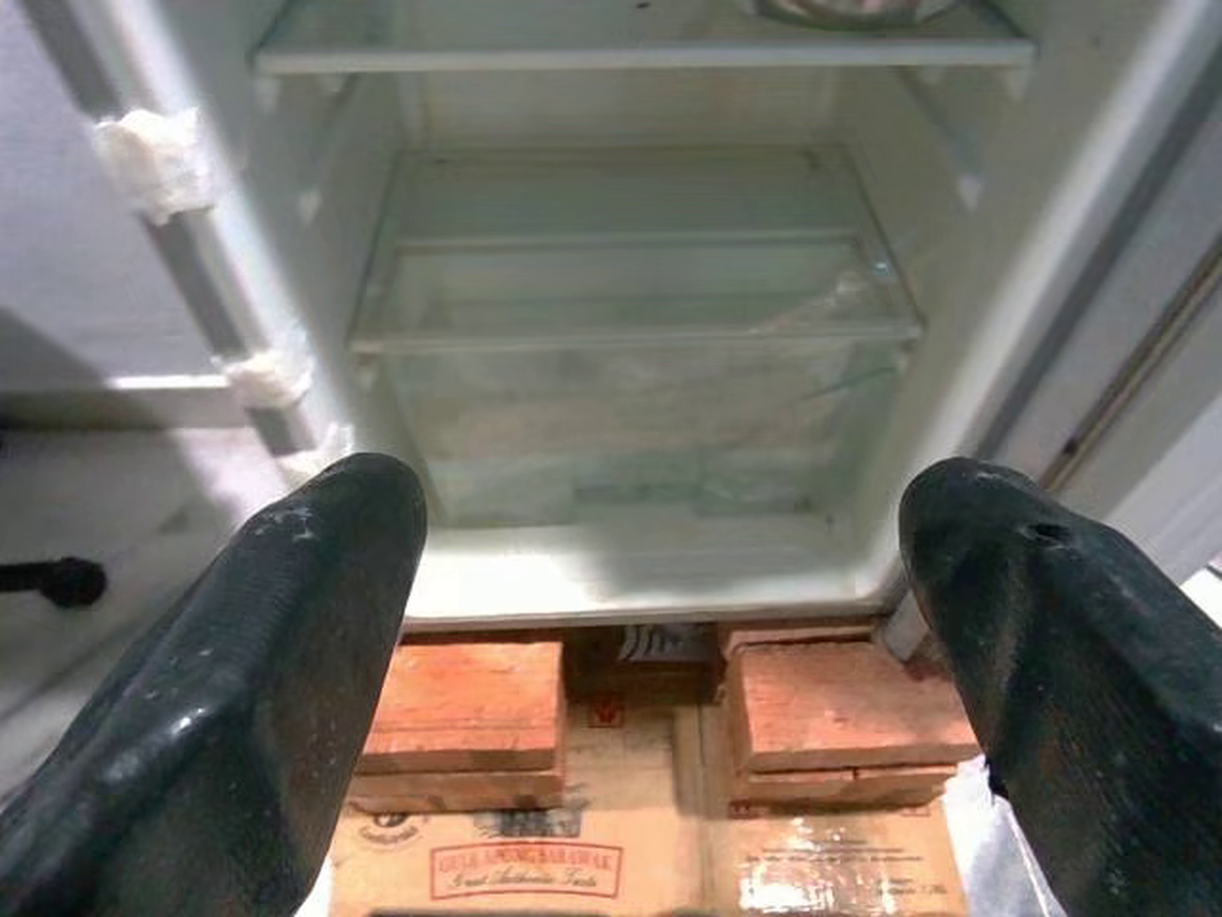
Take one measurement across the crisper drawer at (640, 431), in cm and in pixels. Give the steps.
Actual size ≈ 35.2 cm
Edges: (416, 441), (876, 421)
Apparent size = √((876 − 416)² + (441 − 421)²) = 460 px
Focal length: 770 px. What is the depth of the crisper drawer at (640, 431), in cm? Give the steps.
Depth = focal length × actual size / apparent size = 770 × 35.2 / 460 = 58.9 cm
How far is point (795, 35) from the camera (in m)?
0.374
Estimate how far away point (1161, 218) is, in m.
0.323
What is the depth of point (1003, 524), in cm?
7.9
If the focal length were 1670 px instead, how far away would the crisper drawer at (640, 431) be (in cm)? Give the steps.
Depth = focal length × actual size / apparent size = 1670 × 35.2 / 460 = 127.8 cm
